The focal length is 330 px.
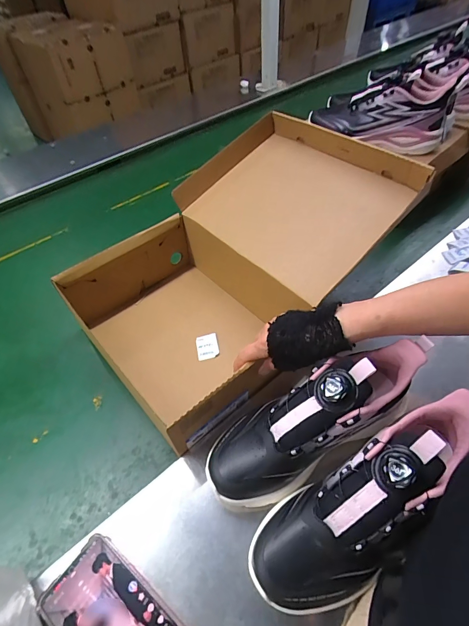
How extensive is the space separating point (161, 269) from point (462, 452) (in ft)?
1.750

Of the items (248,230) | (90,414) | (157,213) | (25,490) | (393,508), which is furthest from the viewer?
(157,213)

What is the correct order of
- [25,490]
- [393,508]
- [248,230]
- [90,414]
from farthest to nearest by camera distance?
[248,230]
[90,414]
[25,490]
[393,508]

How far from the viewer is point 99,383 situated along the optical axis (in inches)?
20.65

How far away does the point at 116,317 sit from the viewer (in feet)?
1.976

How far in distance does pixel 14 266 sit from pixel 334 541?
2.516 ft

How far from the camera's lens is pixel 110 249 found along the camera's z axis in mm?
547

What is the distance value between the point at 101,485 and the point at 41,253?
0.529m

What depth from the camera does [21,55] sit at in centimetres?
206.2

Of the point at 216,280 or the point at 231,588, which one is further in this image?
the point at 216,280

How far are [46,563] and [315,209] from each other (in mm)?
595

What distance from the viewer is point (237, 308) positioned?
1.993 ft

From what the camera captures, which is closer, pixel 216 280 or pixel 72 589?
pixel 72 589

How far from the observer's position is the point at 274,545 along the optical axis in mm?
321

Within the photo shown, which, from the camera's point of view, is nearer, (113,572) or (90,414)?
(113,572)

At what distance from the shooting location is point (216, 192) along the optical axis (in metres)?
0.592

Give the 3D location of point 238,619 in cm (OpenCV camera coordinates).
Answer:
(0.4, 29.7, 32.2)

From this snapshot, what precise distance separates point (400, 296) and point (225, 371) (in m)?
0.278

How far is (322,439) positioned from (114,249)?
42.7 centimetres

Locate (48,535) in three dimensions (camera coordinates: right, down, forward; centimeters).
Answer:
(-22.4, 26.9, 40.2)

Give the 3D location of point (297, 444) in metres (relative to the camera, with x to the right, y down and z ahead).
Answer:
(0.066, 0.136, 0.344)

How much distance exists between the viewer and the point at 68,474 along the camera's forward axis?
44.4 centimetres

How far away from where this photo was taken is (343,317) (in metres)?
0.365
